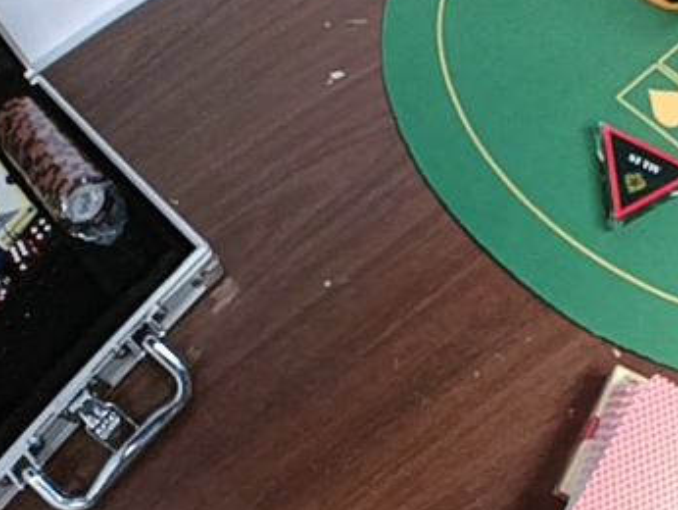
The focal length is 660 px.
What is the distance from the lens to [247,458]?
12.32 inches

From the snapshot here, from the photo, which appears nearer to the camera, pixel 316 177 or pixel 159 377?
pixel 159 377

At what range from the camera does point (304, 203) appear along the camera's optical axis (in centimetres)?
37.0

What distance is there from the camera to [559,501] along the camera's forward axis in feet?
0.913

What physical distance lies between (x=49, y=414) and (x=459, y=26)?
1.100 ft

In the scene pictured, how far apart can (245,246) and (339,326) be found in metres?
0.073

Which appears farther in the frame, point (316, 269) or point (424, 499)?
point (316, 269)

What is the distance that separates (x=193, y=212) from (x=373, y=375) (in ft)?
0.477

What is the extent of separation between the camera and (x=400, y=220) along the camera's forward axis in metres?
0.356

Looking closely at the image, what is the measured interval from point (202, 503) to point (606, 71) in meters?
0.339

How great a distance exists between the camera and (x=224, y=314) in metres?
0.349

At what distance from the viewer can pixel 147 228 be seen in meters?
0.359

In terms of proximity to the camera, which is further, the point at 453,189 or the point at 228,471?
the point at 453,189

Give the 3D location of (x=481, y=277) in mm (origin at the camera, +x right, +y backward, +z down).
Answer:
(73, -333, 11)

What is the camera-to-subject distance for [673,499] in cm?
23.6

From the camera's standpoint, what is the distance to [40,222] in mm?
372

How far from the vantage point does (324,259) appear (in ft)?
1.159

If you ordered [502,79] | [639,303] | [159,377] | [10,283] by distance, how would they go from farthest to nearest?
[502,79]
[10,283]
[159,377]
[639,303]

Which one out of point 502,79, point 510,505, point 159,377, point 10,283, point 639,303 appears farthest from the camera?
point 502,79

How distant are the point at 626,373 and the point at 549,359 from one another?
0.041m

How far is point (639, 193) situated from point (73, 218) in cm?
31.7

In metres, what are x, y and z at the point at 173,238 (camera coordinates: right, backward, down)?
(-0.088, -0.345, -0.009)

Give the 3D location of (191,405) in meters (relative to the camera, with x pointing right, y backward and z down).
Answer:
(-0.077, -0.330, 0.076)
